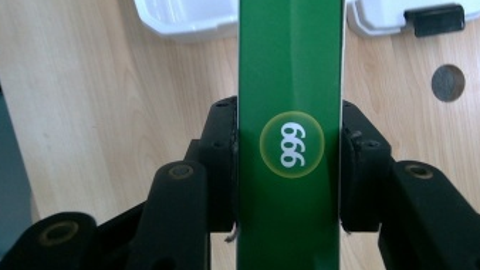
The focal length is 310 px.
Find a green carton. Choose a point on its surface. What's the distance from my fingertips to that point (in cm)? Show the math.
Where the fingertips would meet: pixel (280, 124), depth ≈ 11.2 cm
Green carton: pixel (291, 31), depth ≈ 8.1 cm
Ahead = object depth − fingertip depth = 8.1 − 11.2 = -3.1 cm
Right of the fingertips ≈ 0.0 cm
Down from the fingertips ≈ -2.6 cm
Distance = √(ahead² + right² + down²) = √((-3.1)² + 0.0² + (-2.6)²) = 4.0 cm
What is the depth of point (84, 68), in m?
0.332
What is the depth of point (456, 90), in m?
0.403
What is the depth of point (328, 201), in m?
0.084
